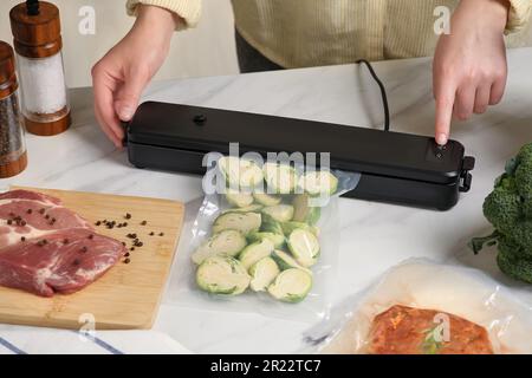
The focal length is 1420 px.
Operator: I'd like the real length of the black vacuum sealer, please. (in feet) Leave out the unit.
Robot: 1.2
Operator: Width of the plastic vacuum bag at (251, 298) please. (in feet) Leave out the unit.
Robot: 0.5
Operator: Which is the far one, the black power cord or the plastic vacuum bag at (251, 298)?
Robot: black power cord
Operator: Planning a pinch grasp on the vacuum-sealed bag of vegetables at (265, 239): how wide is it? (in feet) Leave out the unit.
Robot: 0.6
